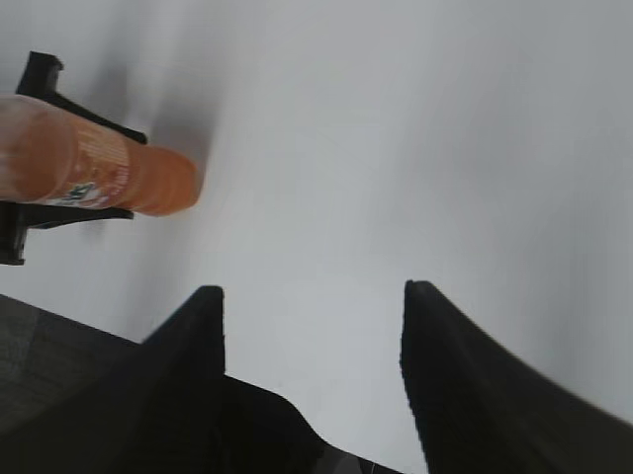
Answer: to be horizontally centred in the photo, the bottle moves right.
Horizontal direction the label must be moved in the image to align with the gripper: right.
